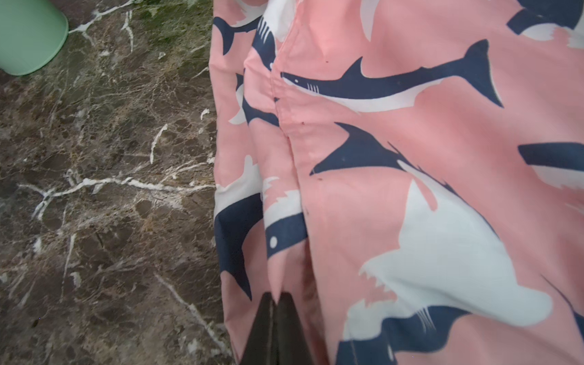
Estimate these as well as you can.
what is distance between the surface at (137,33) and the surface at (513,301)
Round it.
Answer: 41 centimetres
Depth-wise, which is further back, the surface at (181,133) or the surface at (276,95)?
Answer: The surface at (181,133)
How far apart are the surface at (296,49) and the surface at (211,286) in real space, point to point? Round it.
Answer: 19 centimetres
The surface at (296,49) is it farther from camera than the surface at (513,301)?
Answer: Yep
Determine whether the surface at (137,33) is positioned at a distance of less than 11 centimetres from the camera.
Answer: Nope
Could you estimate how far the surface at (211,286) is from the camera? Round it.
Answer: 18 centimetres
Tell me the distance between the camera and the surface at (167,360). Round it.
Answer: 17 centimetres
